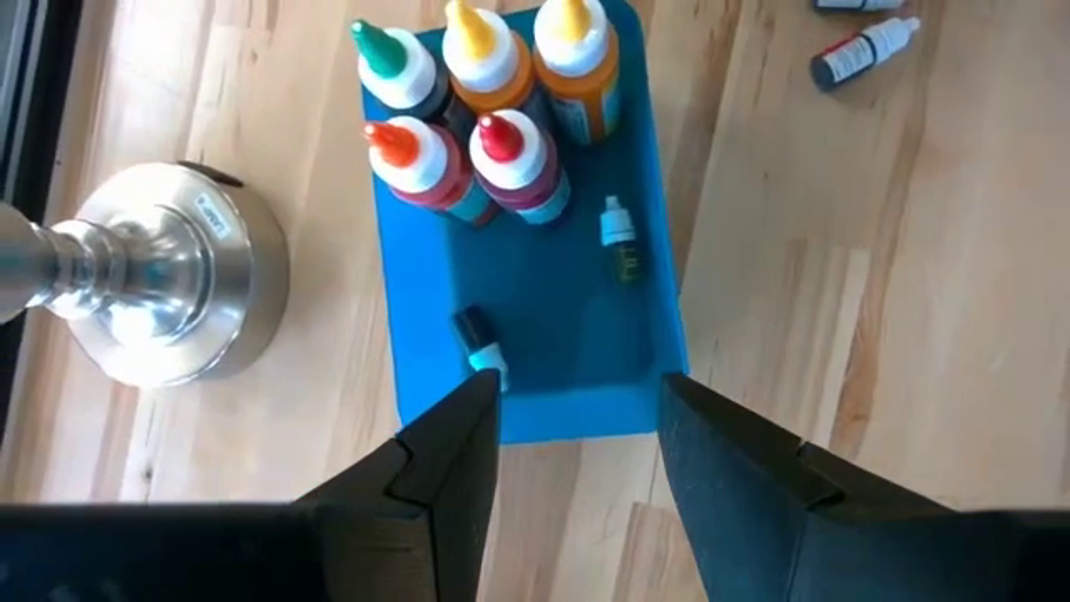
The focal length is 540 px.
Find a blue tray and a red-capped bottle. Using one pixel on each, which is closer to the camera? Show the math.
Blue tray: pixel (562, 353), depth ~ 28.3 cm
Red-capped bottle: pixel (522, 176), depth ~ 20.7 cm
Comparison: 20.7 < 28.3
Answer: red-capped bottle
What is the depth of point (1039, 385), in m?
0.26
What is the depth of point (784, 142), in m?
0.28
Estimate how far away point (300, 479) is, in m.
0.32
